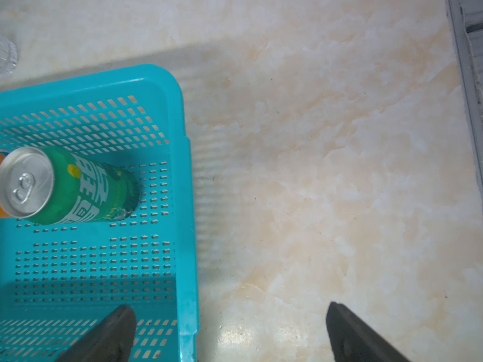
tool tip to the basket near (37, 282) = 34.0 cm
the green can left/right of gripper = left
Fingers up or down in cam image for the green can = up
the green can z distance from camera = 15.9 cm
